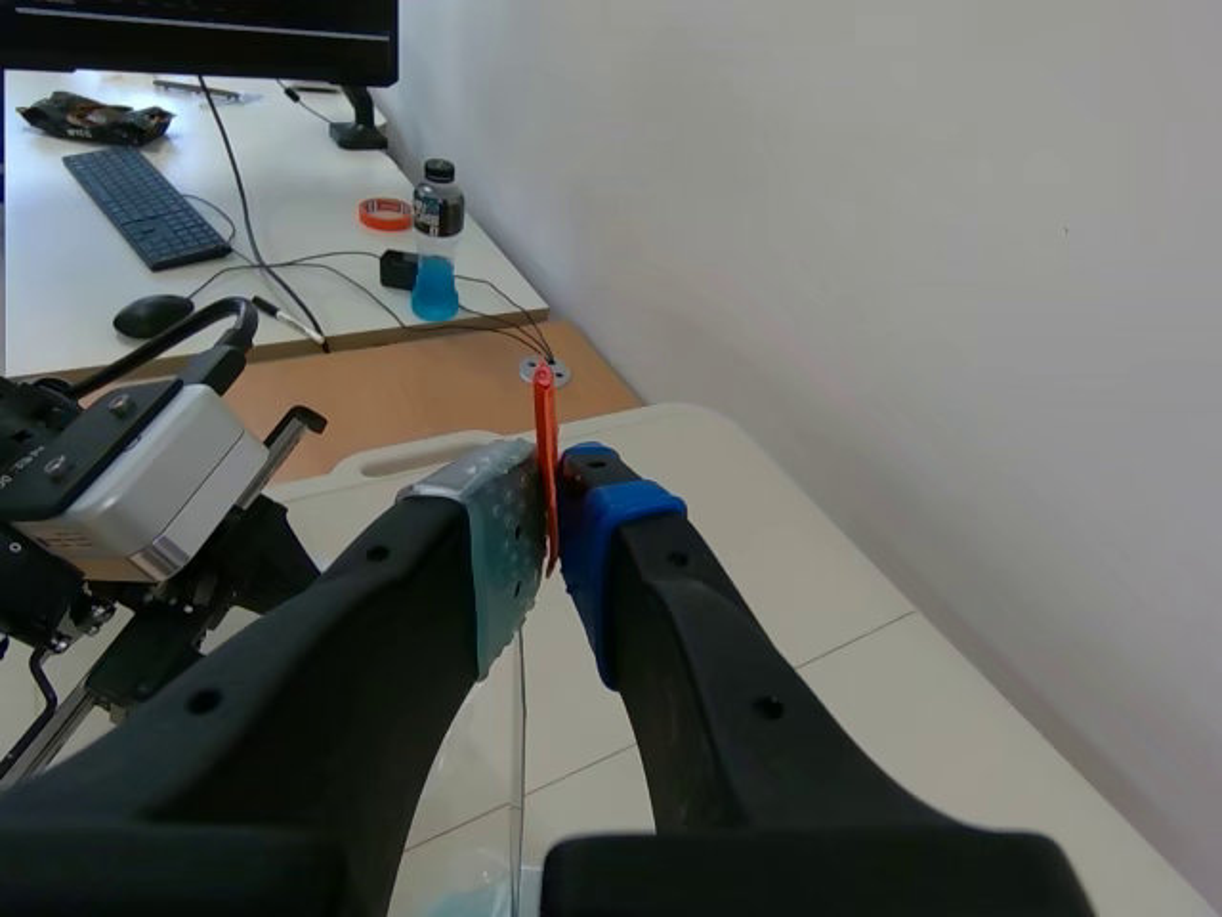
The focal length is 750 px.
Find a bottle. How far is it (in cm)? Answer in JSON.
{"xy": [440, 205], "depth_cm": 99.2}
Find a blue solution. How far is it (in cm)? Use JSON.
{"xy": [434, 297], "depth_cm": 109.7}
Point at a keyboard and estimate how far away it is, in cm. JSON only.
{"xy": [146, 209], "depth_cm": 115.2}
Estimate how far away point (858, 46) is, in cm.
66.1
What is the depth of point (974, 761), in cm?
47.0
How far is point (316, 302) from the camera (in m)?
1.068
